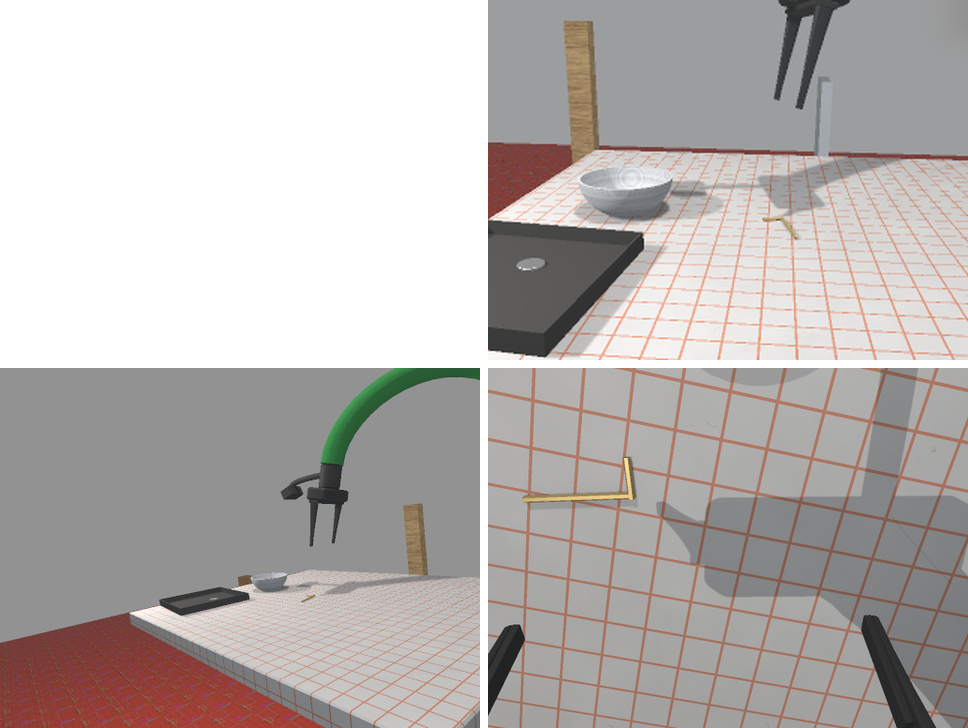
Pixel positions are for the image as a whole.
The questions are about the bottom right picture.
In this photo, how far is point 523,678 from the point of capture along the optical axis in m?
0.28

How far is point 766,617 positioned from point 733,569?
0.04 m

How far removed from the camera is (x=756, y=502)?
23.9cm

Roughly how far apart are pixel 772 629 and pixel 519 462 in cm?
16.2

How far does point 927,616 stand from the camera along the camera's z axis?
0.854 feet

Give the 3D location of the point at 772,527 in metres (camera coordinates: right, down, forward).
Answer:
(0.024, -0.011, 0.243)

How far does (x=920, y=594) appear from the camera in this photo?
0.26m

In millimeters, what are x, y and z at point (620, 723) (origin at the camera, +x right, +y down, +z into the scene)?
(-68, 112, 295)

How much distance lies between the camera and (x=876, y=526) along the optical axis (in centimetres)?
24.1

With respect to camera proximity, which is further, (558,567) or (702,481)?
(558,567)

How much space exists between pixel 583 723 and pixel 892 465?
24.2 cm

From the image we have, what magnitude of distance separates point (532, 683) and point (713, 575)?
134 mm

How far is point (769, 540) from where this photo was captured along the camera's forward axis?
0.808ft

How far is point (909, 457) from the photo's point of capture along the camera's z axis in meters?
0.23

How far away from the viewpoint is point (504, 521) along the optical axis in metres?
0.25
